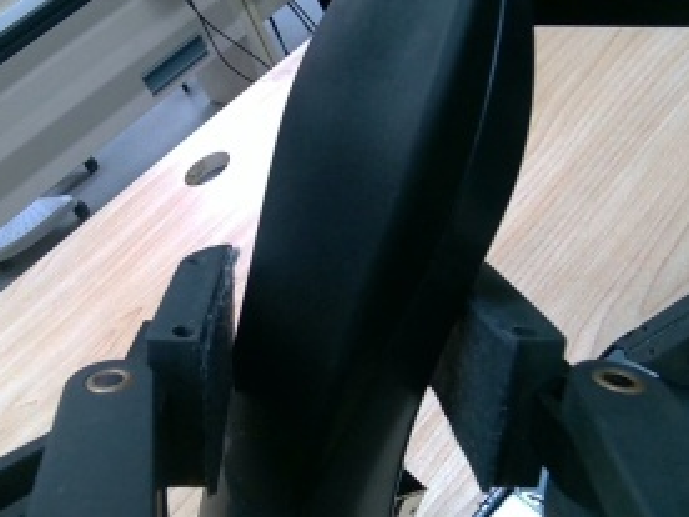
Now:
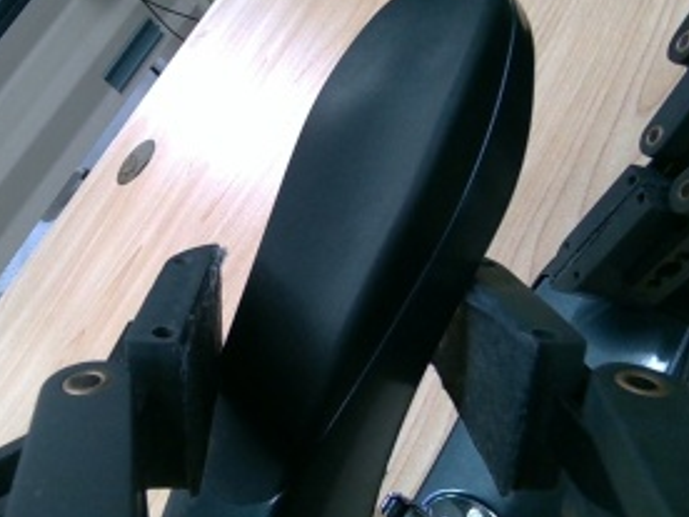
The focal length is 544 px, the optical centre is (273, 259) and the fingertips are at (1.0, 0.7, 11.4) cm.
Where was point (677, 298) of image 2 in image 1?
out of view
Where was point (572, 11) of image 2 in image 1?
[647, 148]
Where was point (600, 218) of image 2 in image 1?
[680, 313]
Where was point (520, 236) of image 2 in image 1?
[589, 312]
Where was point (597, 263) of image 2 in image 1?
[673, 346]
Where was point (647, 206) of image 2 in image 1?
out of view
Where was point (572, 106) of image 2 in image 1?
[641, 222]
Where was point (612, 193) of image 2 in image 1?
out of view
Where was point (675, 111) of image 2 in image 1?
out of view
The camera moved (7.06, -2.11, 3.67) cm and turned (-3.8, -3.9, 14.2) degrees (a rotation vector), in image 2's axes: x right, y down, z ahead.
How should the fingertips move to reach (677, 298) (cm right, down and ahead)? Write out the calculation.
In image 1: out of view, so can't triangulate
Depth by eye ~ 15.0 cm
Right of the camera ~ 11.3 cm
Down from the camera ~ 1.1 cm
Offset = (right, down, depth) - fingertips = (11.3, 1.1, 15.0) - (1.0, 0.7, 11.4) = (10.3, 0.4, 3.6) cm
Would closing now pinch that exact spot? no
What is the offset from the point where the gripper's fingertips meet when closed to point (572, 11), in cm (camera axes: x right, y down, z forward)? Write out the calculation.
In image 1: (647, 148)
Lens distortion: small
Corrected for the turn = (647, 148) rotated by (3.8, 3.9, -14.2) degrees = (666, 3)
Shift in x = 666 - 572 = 94 px
Pixels from centre = 666 - 273 = 393 px
Depth = (focal length * move right - pixels from centre * move ahead) / shift = (544 * 7.06 - 393 * 3.67) / 94 = (3840.64 - 1442.31) / 94 = 2398.33 / 94 = 25.5 cm
Right of the camera ~ 14.2 cm
Down from the camera ~ -11.8 cm
Offset = (right, down, depth) - fingertips = (14.2, -11.8, 25.5) - (1.0, 0.7, 11.4) = (13.2, -12.5, 14.1) cm
Would closing now pinch that exact spot? no
